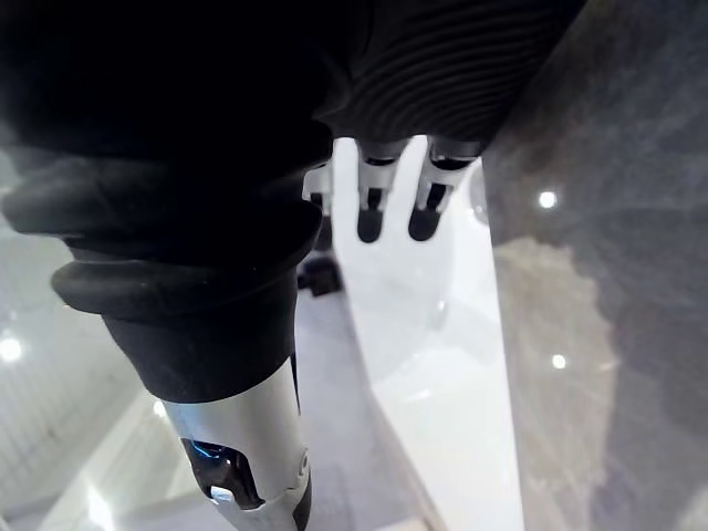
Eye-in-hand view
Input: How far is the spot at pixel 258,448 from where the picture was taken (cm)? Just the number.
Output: 7.6
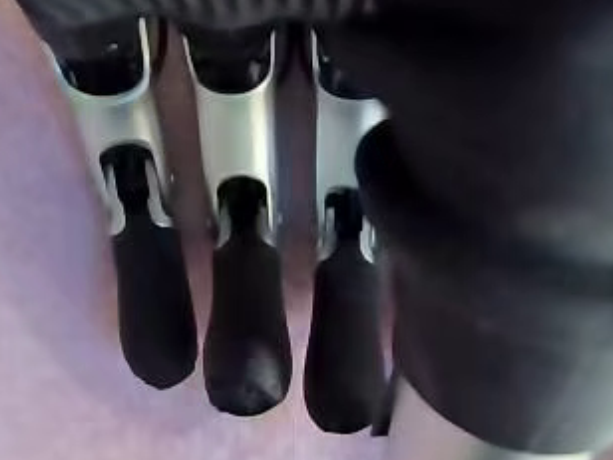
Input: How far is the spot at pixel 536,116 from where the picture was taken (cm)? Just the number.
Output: 5.6
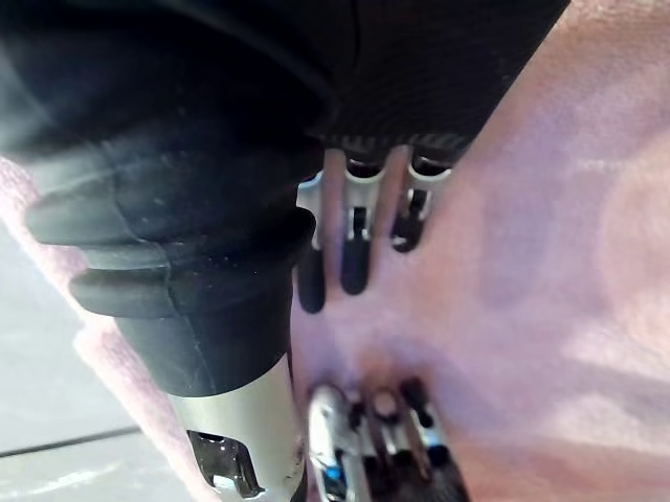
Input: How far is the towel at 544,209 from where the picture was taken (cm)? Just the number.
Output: 12.4
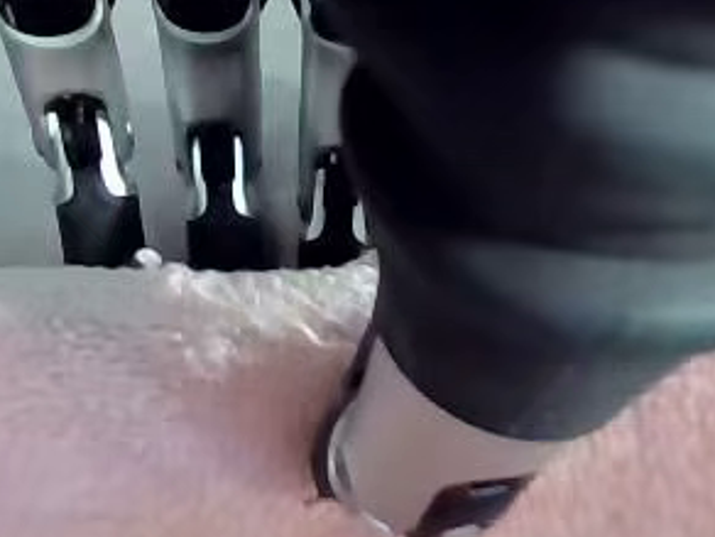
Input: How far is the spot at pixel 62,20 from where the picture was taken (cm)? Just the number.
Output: 11.0
